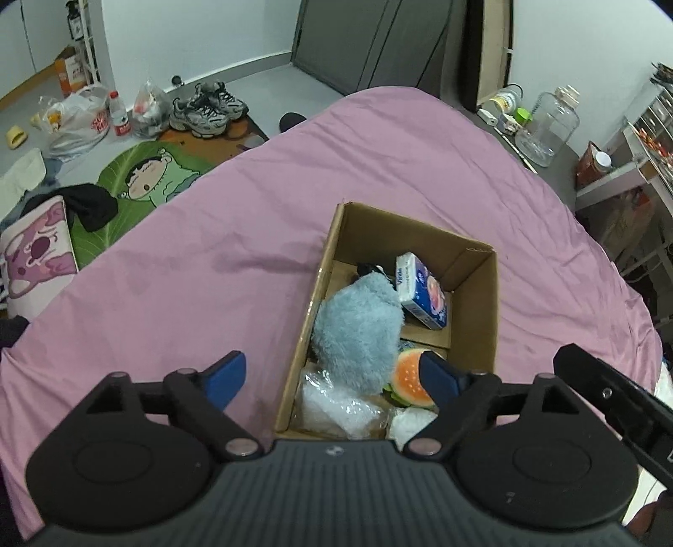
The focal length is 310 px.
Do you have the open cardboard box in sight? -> Yes
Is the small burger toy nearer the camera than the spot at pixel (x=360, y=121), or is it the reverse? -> the small burger toy
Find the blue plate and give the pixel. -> This image doesn't seem to have a blue plate in it.
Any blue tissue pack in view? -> Yes
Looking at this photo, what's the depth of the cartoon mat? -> The depth is 83.7 cm.
